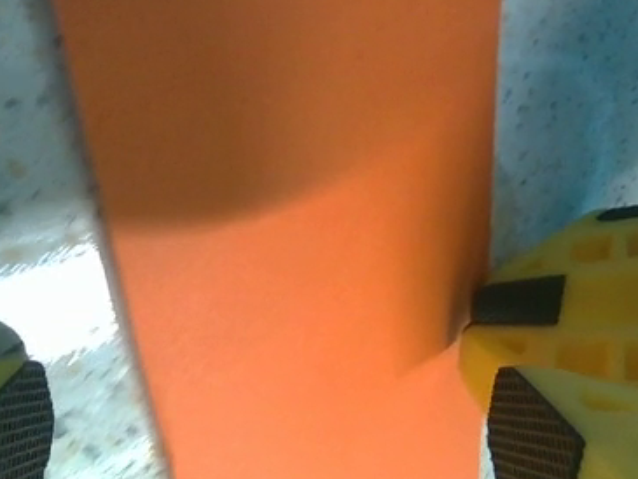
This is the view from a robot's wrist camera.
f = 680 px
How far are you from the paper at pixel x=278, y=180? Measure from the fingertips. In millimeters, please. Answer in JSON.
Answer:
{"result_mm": 35}
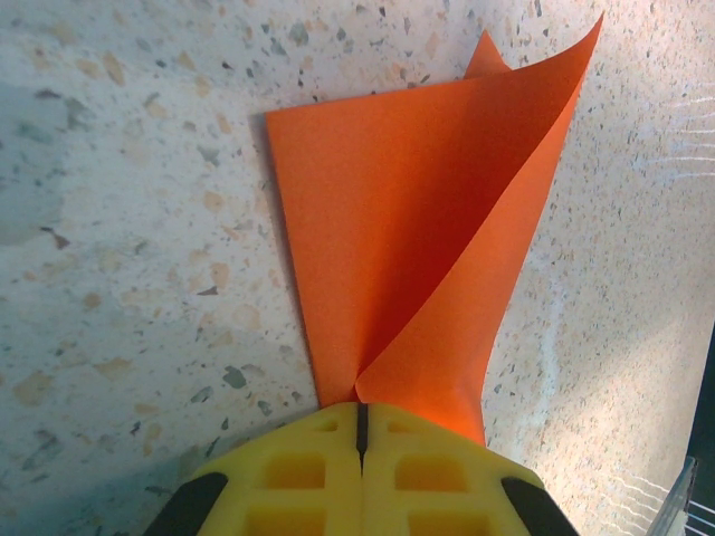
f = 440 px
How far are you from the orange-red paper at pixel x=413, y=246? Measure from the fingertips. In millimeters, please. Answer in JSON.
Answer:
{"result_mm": 40}
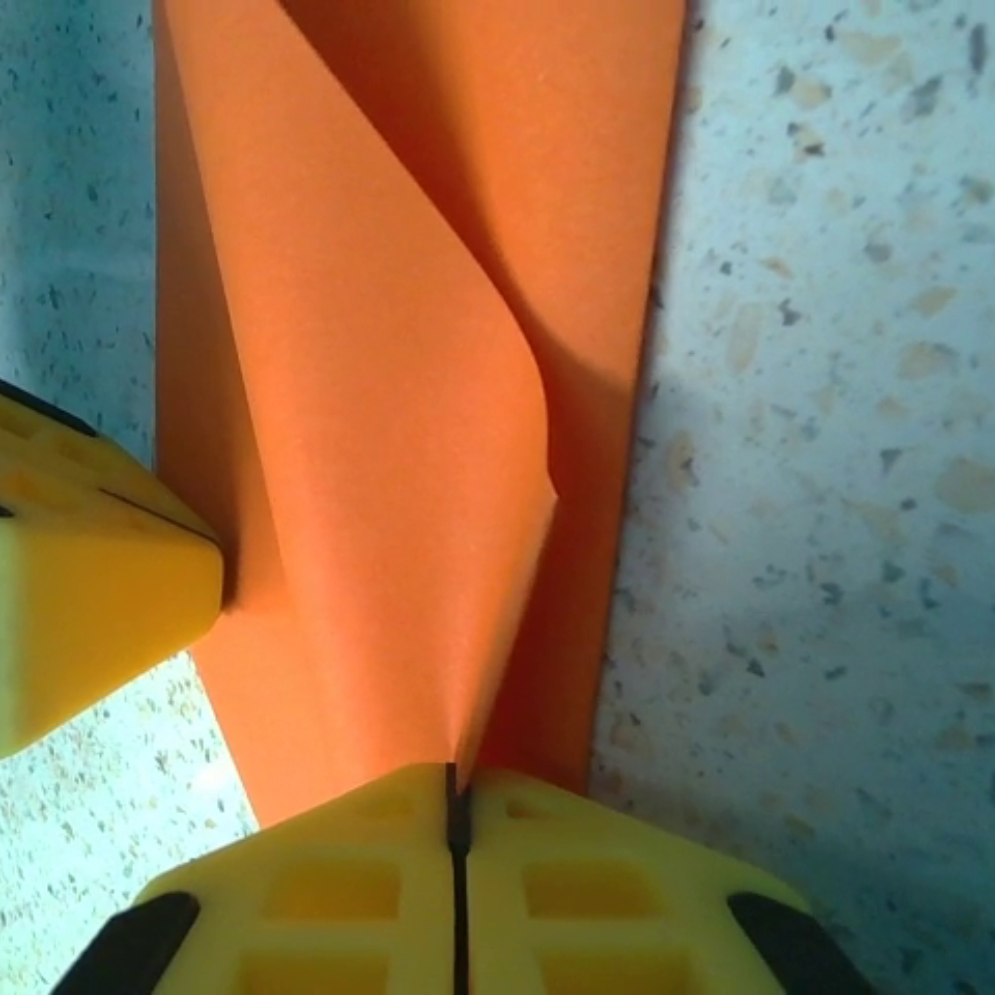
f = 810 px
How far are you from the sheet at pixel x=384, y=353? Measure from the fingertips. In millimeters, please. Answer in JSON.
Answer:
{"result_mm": 53}
